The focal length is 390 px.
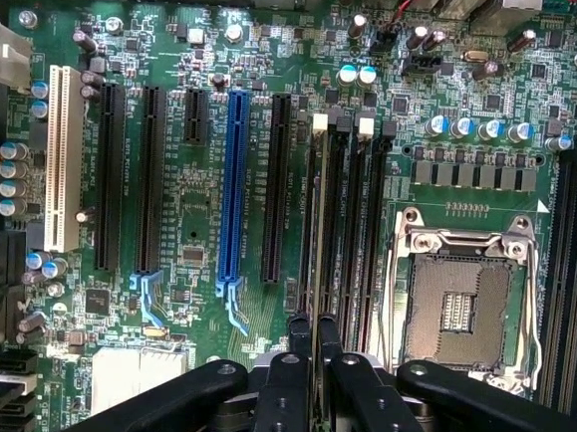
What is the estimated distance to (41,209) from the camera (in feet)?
0.631

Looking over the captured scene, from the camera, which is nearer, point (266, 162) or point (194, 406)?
point (194, 406)

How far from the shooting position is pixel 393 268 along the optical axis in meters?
0.194

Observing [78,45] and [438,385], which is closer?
[438,385]

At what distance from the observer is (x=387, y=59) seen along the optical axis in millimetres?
191

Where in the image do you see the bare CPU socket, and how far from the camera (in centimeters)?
[458,304], 19.8 centimeters

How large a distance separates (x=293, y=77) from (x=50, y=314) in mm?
171

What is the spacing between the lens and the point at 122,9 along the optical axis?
7.38 inches

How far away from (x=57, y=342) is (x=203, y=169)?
4.60 inches

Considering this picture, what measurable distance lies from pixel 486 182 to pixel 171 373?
180 millimetres

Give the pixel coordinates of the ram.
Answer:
(317, 263)

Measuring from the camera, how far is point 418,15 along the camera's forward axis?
0.622ft

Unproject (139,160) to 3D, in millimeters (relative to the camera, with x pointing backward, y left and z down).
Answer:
(-191, 74, -27)

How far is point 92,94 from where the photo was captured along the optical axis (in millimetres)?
179

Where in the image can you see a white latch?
[321,123]

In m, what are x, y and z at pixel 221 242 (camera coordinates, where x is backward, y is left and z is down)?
(-0.187, 0.032, 0.013)

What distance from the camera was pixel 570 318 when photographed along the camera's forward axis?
196 millimetres

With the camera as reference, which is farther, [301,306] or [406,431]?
[301,306]

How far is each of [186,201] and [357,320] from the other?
103 mm

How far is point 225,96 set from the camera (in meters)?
0.191
